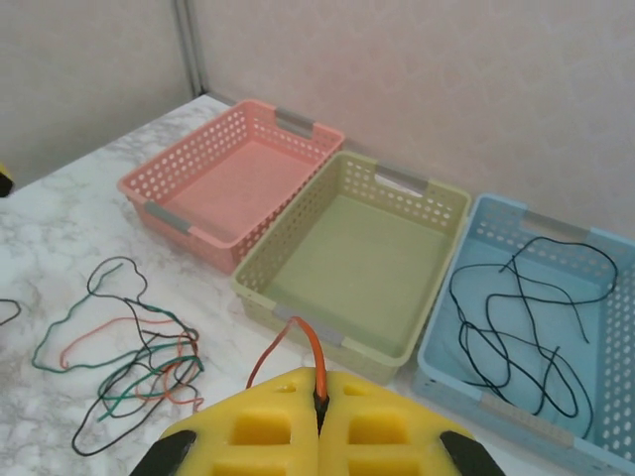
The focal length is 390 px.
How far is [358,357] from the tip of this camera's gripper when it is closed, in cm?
32.4

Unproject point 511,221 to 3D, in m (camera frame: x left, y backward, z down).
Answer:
(-0.270, -0.542, -0.027)

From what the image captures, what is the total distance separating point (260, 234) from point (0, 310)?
342 millimetres

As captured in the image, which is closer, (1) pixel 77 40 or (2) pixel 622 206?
(2) pixel 622 206

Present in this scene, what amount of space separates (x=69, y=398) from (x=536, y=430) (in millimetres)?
471

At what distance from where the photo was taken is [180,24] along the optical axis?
2.601 ft

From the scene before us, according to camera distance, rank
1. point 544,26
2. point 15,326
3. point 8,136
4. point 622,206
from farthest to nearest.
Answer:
1. point 8,136
2. point 622,206
3. point 15,326
4. point 544,26

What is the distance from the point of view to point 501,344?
1.566 ft

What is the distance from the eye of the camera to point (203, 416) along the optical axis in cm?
6.9

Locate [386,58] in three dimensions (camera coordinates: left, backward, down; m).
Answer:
(-0.103, -0.584, -0.275)

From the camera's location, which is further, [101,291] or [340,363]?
[101,291]

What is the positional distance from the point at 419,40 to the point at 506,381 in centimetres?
45.4

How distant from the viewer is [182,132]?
764 mm

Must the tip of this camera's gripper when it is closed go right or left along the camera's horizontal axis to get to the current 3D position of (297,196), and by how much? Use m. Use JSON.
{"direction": "left", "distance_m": 0.028}

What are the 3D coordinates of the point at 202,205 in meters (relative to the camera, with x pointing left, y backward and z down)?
(0.183, -0.623, -0.056)

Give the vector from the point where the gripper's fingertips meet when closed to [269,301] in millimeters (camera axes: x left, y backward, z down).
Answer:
(52, -324, 29)

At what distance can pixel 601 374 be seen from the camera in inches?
17.58

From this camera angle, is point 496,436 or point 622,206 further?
point 622,206

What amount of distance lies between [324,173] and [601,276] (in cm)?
40.4

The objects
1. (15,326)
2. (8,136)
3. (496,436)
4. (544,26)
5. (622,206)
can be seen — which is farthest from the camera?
(8,136)

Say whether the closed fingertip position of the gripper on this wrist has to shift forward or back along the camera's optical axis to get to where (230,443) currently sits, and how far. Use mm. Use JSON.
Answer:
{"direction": "back", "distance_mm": 28}

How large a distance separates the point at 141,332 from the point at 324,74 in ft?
1.645

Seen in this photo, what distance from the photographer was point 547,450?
37.8cm

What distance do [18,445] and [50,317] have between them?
15.0 cm

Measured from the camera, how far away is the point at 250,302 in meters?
0.447

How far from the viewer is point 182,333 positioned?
0.479 meters

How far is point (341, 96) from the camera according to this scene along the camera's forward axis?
681 mm
